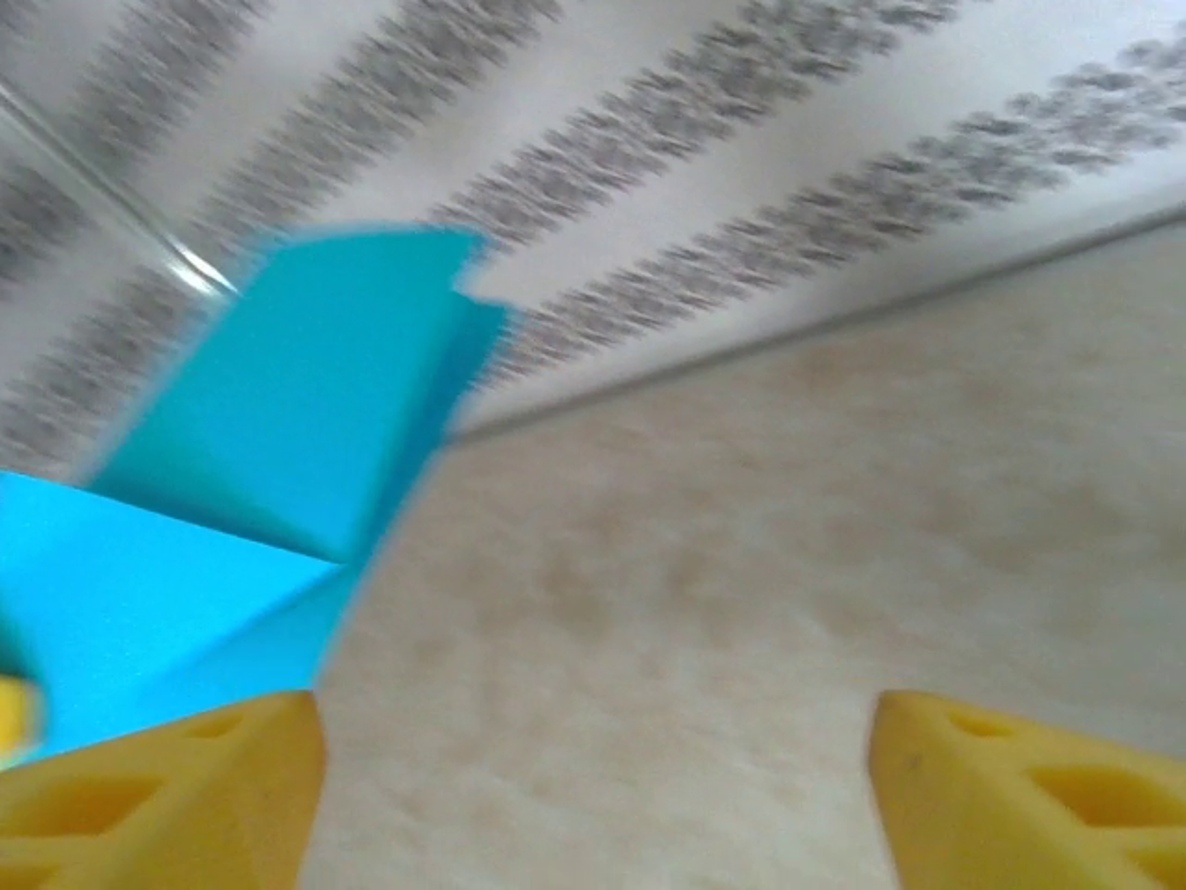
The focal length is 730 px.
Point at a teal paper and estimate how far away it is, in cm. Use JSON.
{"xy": [178, 588], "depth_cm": 17.4}
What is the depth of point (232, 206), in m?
0.756
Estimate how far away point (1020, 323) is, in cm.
47.0
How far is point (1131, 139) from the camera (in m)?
0.444
